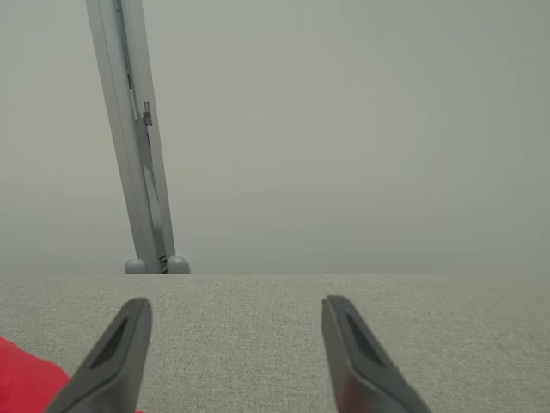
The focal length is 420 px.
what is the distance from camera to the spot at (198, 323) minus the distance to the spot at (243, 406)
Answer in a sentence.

Along the depth axis, the spot at (198, 323) lies beyond the spot at (243, 406) by 9.2 centimetres.

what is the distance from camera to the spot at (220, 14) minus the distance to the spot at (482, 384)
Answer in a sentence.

Along the depth axis, the spot at (220, 14) lies beyond the spot at (482, 384) by 31.6 centimetres.

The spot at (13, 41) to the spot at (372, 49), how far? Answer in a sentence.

A straight line from the spot at (13, 41) to the spot at (372, 49) would be 50.8 centimetres long.

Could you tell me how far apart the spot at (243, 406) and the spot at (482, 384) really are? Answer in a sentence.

The distance from the spot at (243, 406) to the spot at (482, 384) is 16.6 centimetres.

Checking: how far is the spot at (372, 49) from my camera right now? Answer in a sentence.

Measured from the camera, the spot at (372, 49) is 61.5 centimetres away.

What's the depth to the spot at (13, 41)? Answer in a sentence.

The camera is separated from the spot at (13, 41) by 61.6 centimetres.

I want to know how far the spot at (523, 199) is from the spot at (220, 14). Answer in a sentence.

Measured point to point, the spot at (523, 199) and the spot at (220, 14) are 51.5 centimetres apart.

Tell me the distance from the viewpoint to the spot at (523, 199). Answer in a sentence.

The spot at (523, 199) lies at roughly 67.8 centimetres from the camera.

